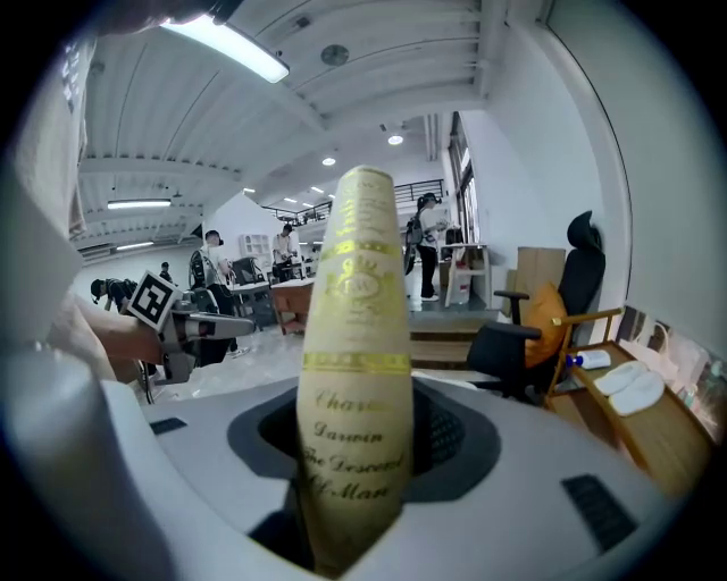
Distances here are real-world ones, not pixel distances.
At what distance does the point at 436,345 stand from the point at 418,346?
0.180 m

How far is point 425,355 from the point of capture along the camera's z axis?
1.456 m

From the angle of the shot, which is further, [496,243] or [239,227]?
[239,227]

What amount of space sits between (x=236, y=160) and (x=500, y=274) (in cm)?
411.3

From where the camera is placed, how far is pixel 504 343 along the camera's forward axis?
83.9 centimetres

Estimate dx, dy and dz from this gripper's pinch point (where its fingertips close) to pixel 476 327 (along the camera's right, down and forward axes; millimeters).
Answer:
(1136, 293, 1472)

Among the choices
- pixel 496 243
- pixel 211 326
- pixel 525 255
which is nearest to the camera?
pixel 211 326

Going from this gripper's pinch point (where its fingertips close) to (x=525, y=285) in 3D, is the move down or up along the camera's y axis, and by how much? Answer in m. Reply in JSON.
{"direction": "up", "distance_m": 0.126}

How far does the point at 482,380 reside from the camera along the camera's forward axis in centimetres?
113.4

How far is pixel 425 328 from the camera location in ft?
5.732

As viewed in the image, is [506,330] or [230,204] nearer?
[506,330]

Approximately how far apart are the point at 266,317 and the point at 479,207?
4193mm

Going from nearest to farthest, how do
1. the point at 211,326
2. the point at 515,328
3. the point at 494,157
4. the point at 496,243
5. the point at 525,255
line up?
1. the point at 211,326
2. the point at 515,328
3. the point at 525,255
4. the point at 494,157
5. the point at 496,243

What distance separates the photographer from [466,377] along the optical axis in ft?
3.992

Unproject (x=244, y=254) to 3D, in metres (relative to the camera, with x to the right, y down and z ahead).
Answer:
(-3.734, -1.201, 4.536)

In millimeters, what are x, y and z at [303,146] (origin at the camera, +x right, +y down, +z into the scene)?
(-875, -2045, 1871)

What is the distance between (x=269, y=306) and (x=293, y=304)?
4.021 ft

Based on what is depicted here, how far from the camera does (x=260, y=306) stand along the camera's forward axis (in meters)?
2.998

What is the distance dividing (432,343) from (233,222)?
579.2 centimetres

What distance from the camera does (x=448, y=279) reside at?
272.8cm

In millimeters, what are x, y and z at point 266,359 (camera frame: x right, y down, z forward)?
(-1217, 791, 1831)

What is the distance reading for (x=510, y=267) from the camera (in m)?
1.526

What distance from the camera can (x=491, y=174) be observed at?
1606mm

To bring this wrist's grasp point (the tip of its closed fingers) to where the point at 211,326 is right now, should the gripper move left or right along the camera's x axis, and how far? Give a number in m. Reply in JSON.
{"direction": "left", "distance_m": 0.218}

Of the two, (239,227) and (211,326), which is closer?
(211,326)

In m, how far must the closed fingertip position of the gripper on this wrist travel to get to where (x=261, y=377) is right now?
1.929

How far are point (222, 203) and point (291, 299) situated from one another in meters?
3.105
